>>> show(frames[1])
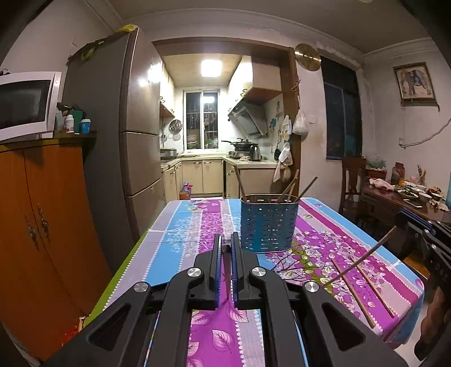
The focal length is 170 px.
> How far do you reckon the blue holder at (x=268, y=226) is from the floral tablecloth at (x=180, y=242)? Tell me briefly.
About 0.256 meters.
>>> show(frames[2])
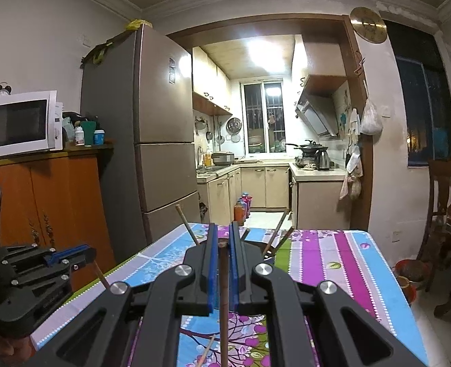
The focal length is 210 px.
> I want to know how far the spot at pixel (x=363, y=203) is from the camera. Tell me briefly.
Depth: 1.349 meters.
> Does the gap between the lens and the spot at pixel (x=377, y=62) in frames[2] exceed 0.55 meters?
Yes.
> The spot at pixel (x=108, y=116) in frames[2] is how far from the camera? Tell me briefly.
The spot at pixel (x=108, y=116) in frames[2] sits about 1.009 meters away.
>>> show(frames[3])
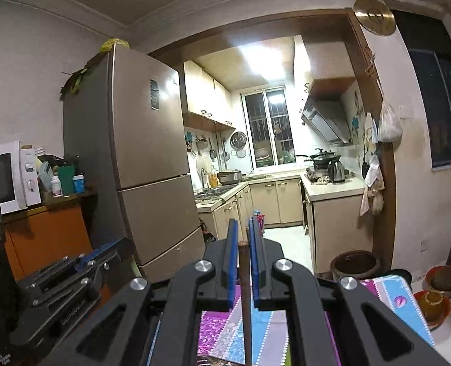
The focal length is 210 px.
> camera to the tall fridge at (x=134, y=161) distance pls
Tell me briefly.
0.878 meters.
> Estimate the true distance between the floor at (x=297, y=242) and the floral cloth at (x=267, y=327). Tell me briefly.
It comes to 2.180 meters.
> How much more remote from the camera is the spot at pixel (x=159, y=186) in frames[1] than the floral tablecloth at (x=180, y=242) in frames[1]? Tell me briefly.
Around 0.800 meters deeper.
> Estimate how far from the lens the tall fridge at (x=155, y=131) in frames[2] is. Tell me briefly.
Depth: 1.040 meters.
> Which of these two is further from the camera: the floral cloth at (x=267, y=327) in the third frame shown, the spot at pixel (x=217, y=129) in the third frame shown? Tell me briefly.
I'd go with the spot at pixel (x=217, y=129) in the third frame shown.
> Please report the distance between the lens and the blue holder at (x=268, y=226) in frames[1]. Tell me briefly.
About 0.409 meters from the camera.
